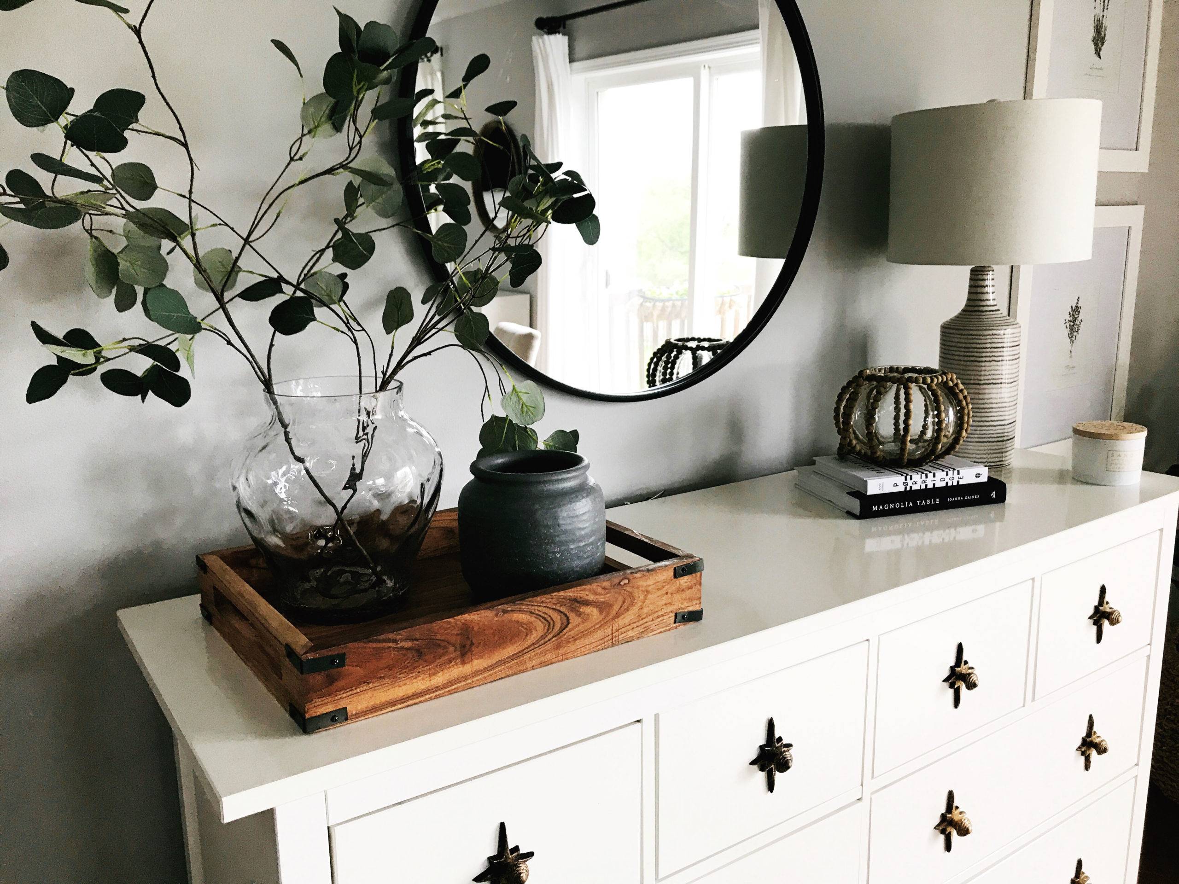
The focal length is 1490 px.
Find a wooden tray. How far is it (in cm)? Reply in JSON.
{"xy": [441, 626], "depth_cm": 152.1}
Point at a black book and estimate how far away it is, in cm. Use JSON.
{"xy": [902, 497], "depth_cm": 208.3}
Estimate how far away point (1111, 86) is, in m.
2.766
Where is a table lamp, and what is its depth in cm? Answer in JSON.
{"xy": [987, 225], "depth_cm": 211.8}
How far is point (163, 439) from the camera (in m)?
1.776
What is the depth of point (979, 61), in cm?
248.0
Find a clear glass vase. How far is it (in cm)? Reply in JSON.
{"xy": [337, 497], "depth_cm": 163.7}
